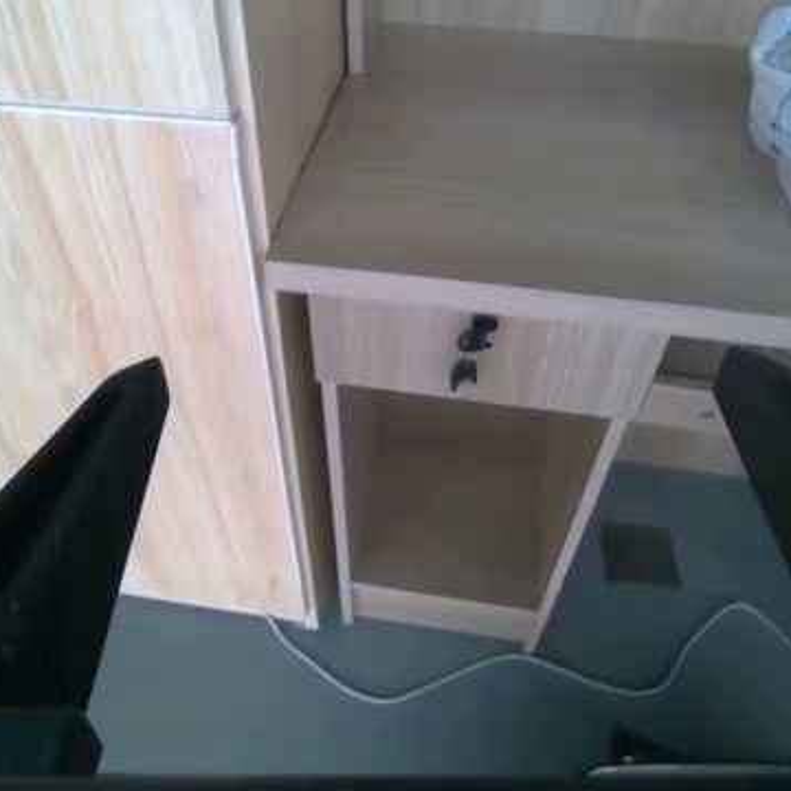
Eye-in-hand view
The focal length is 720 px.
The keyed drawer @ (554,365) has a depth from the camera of sixty centimetres.
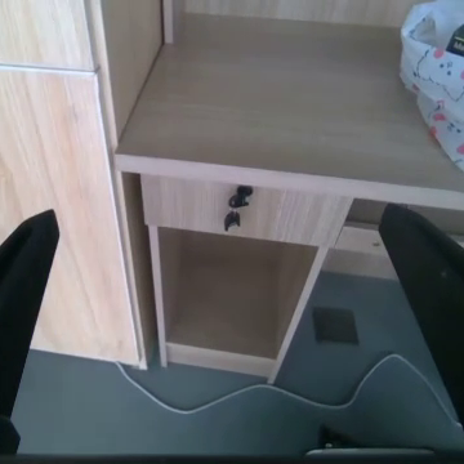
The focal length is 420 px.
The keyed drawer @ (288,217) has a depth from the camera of sixty centimetres.
